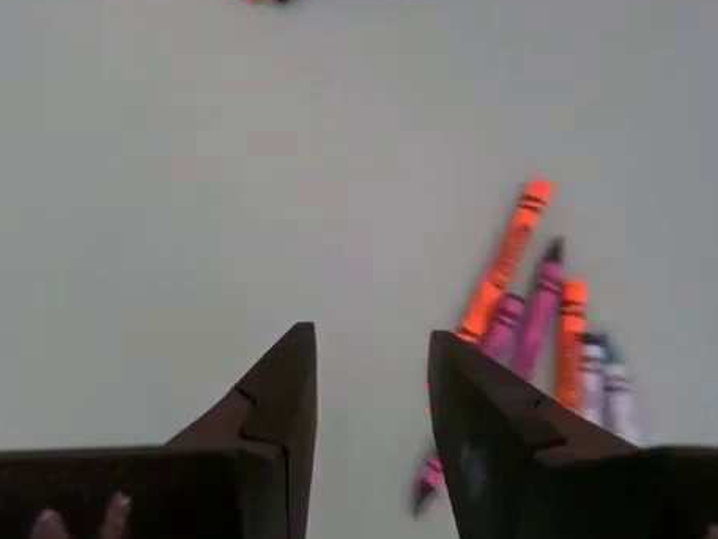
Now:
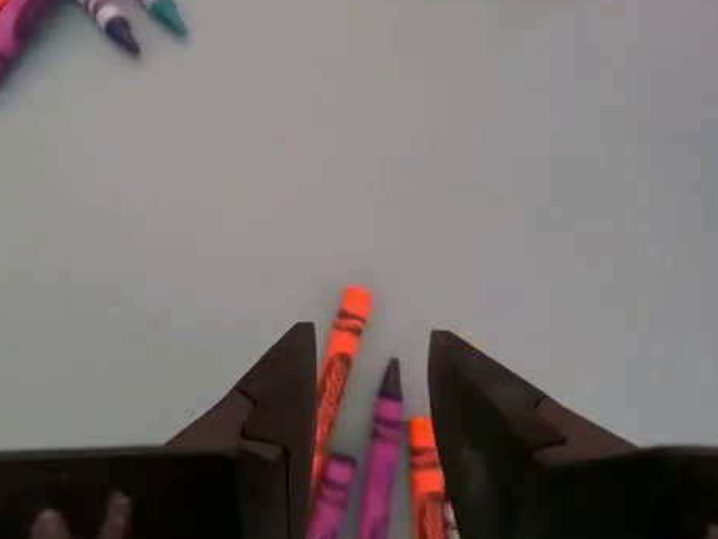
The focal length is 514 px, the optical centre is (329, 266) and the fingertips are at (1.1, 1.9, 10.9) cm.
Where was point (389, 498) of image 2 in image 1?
[544, 330]
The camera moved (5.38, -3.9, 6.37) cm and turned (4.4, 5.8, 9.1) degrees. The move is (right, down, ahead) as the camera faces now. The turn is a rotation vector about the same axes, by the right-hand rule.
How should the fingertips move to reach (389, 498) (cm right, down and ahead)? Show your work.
Match in image 1: (544, 330)
Lens distortion: small
Corrected for the turn = (544, 330) rotated by (-4.4, -5.8, -9.1) degrees = (497, 337)
Disparity in y = 337 − 498 = -161 px
Pixels from centre = 337 − 266 = 71 px
Depth = (focal length × move down − pixels from centre × move ahead) ÷ disparity = (514 × (-3.9) − 71 × 6.37) ÷ (-161) = (-2004.6 − 452.27) ÷ (-161) = -2456.87 ÷ (-161) = 15.3 cm
Right of the camera = (x − centre x) × depth ÷ focal length = (389 − 329) × 15.3 ÷ 514 = 1.8 cm
Down from the camera = (y − centre y) × depth ÷ focal length = (498 − 266) × 15.3 ÷ 514 = 6.9 cm
From the fingertips = (right, down, depth) − fingertips = (1.8, 6.9, 15.3) − (1.1, 1.9, 10.9) = (0.7, 5.0, 4.4) cm
Would closing now pinch that exact spot? no
